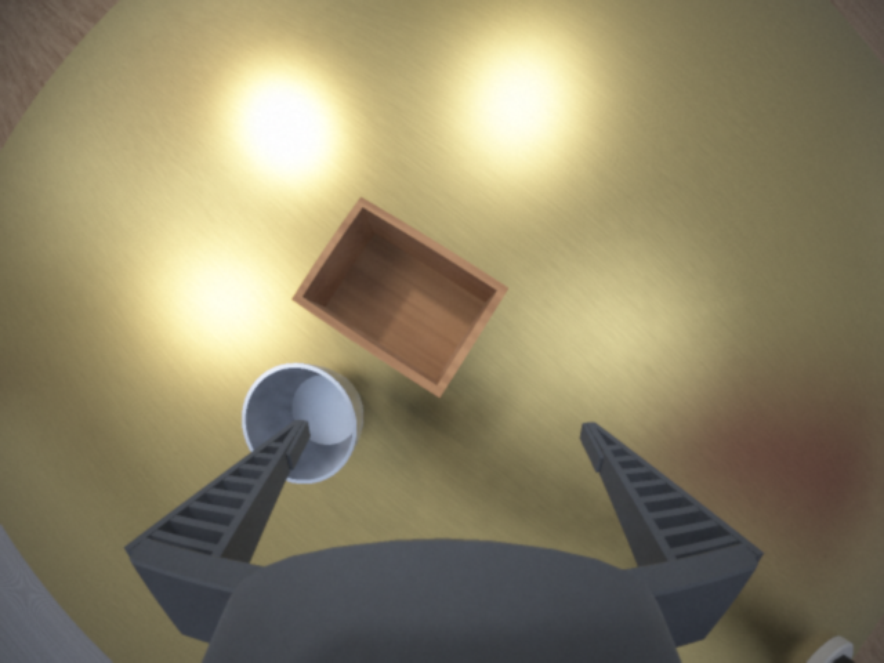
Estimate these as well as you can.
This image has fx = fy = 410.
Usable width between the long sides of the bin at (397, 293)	4.3cm
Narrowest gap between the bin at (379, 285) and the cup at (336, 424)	1.5cm
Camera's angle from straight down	3°
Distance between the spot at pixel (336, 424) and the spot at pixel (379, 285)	7.0cm
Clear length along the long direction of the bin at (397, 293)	6.3cm
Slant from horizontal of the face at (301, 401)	1°
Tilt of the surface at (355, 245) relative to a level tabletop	90°
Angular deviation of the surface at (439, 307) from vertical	90°
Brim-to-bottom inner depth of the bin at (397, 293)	3.8cm
